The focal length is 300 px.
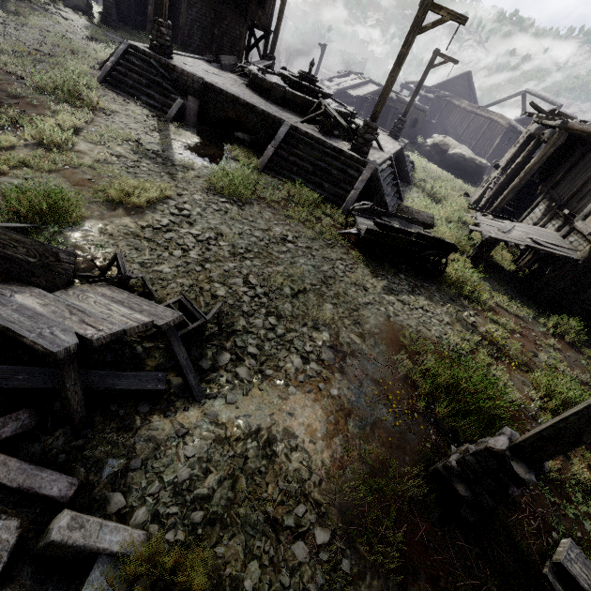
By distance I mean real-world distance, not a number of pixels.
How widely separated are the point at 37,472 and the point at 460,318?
8903 millimetres

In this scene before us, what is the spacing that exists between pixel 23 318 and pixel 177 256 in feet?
10.0

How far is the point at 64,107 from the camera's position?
9.22 metres

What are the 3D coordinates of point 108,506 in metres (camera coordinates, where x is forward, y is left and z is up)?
(2.99, 1.88, -2.12)

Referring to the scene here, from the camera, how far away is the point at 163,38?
1291 centimetres

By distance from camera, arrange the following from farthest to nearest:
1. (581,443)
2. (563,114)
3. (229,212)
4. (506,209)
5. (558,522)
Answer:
(506,209) → (563,114) → (229,212) → (558,522) → (581,443)

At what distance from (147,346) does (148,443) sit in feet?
4.53

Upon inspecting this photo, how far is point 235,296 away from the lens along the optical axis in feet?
19.2

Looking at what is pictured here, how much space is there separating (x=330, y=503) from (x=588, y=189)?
1597 centimetres

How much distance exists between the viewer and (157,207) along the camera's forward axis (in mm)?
7229

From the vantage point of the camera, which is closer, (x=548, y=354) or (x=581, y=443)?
(x=581, y=443)

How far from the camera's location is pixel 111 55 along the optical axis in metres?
13.4

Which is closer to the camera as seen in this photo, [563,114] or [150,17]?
[563,114]

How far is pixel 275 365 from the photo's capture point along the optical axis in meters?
4.99

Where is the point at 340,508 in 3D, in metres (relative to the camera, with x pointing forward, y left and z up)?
(3.72, -0.56, -2.66)

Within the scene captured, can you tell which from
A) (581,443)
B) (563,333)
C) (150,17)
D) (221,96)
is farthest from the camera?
(150,17)

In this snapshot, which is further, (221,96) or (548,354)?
(221,96)

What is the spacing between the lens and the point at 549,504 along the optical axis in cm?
475

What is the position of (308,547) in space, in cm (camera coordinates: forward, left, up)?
(331, -14, -280)

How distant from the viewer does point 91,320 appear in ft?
11.5

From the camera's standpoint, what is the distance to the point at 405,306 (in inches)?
306

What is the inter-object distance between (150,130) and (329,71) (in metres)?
74.0

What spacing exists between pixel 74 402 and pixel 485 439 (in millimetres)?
5271
